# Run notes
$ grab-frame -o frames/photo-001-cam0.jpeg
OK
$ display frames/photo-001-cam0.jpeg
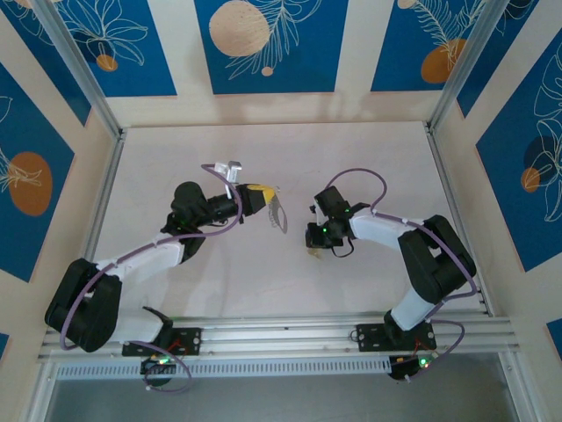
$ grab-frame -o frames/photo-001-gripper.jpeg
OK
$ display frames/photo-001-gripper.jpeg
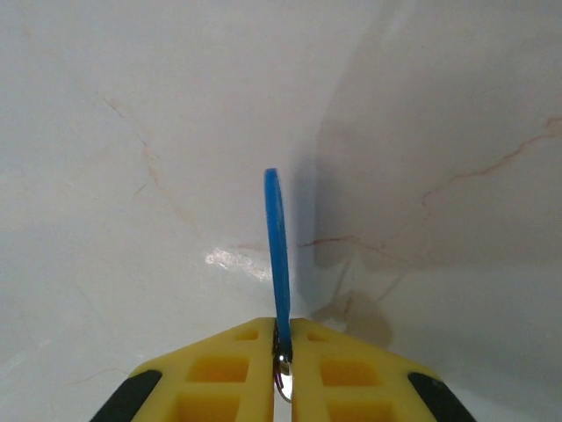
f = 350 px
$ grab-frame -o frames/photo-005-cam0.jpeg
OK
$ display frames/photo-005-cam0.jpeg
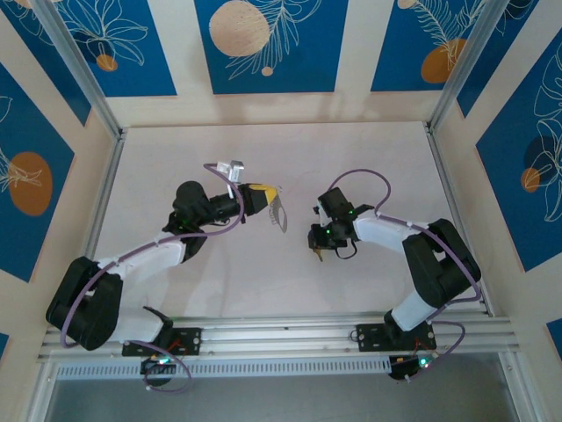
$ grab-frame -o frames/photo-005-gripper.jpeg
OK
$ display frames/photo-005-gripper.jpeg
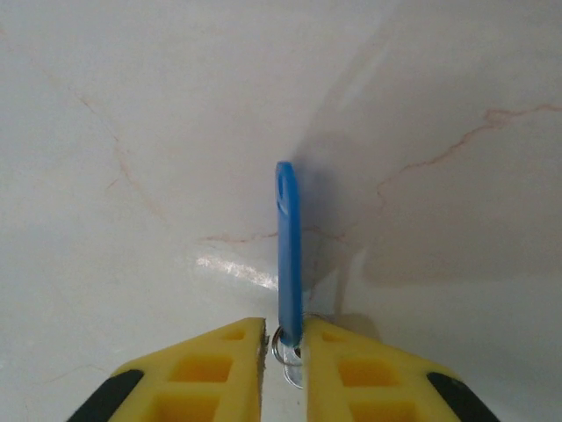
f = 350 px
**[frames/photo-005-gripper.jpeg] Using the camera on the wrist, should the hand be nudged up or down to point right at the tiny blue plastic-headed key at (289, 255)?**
Up

